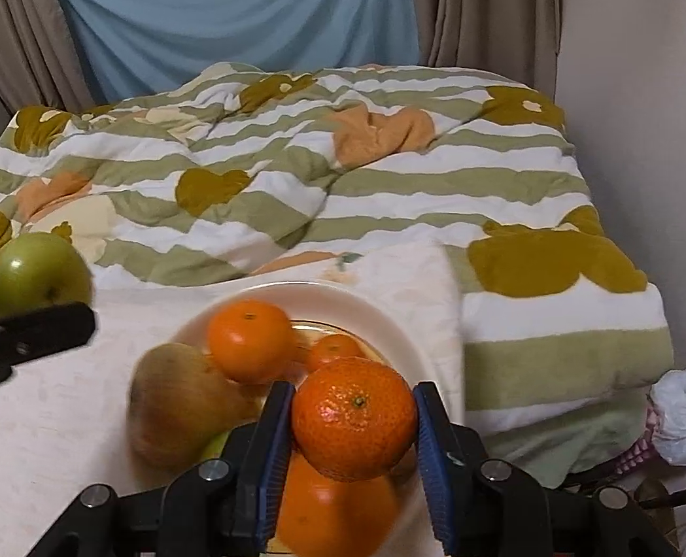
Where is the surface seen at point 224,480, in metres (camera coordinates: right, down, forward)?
(-0.024, 0.041, 0.071)

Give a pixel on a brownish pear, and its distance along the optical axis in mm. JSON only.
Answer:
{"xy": [176, 408], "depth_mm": 188}

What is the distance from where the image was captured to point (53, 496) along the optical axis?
0.219m

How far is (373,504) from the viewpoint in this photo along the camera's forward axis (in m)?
0.147

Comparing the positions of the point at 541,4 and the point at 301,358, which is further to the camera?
the point at 541,4

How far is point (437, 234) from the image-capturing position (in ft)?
1.754

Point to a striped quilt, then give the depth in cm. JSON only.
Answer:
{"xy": [350, 187], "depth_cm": 72.5}

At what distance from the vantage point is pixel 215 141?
93.1 cm

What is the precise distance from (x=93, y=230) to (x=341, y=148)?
53.6 cm

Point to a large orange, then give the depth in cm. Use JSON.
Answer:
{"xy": [333, 512], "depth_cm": 14.3}

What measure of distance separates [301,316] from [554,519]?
24.0 centimetres

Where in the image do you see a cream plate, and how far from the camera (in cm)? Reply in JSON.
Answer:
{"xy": [395, 330], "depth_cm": 24.8}

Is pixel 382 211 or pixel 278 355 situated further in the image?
pixel 382 211

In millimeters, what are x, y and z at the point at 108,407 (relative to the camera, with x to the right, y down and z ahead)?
(-188, 101, 270)

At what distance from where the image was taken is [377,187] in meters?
0.714

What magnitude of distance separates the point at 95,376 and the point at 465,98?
2.931 ft

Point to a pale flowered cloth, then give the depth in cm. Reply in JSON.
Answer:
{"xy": [55, 408], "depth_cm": 27.3}

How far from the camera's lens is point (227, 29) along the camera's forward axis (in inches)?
48.11

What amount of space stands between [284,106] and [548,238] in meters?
0.750

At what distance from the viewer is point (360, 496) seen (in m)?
0.148

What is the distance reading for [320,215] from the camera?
0.684 m

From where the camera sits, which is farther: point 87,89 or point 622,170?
point 87,89

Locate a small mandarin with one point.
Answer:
(335, 352)
